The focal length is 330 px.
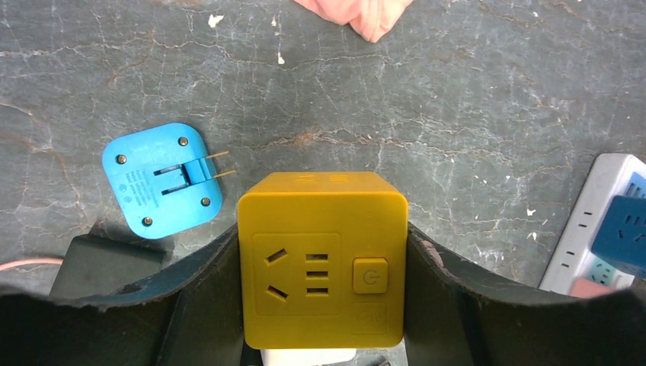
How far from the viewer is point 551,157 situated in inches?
12.30

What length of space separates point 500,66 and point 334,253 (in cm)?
25.7

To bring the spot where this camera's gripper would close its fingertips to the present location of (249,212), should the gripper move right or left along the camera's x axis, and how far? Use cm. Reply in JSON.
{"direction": "left", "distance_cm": 2.5}

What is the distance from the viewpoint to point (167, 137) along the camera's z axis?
19.7 cm

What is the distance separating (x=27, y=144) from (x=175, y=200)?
0.288 ft

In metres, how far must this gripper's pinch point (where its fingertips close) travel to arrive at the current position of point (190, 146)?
0.11

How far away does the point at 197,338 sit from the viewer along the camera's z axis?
0.254ft

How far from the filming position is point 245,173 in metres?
0.23

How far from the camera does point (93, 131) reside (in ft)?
0.65

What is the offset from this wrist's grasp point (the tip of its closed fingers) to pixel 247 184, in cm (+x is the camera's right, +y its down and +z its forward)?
(-5.4, -1.9, 8.0)

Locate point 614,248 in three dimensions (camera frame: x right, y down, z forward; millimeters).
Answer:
(251, 56, 286)

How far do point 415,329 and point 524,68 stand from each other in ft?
0.91

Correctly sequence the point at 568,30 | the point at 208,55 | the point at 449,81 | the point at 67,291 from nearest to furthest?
the point at 67,291, the point at 208,55, the point at 449,81, the point at 568,30

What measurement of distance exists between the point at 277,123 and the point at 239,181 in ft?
0.16

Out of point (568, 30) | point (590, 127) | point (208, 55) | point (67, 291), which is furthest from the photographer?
point (590, 127)

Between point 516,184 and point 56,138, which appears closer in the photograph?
point 56,138

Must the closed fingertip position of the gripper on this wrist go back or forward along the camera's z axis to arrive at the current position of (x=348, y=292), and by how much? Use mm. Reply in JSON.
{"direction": "back", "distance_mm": 34}

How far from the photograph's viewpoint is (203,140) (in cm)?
21.0

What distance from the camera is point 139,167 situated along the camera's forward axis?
19.4 centimetres

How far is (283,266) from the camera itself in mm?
114

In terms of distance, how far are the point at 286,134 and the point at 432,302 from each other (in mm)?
168

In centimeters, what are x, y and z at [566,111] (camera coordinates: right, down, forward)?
(22.7, -6.9, 31.1)

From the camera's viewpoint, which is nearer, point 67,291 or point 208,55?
point 67,291

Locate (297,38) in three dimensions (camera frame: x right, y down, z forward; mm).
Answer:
(-21, -101, 228)

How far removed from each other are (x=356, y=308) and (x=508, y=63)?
26.8 centimetres

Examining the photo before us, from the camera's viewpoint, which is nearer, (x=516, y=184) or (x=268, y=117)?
(x=268, y=117)

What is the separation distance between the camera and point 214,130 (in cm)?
21.8
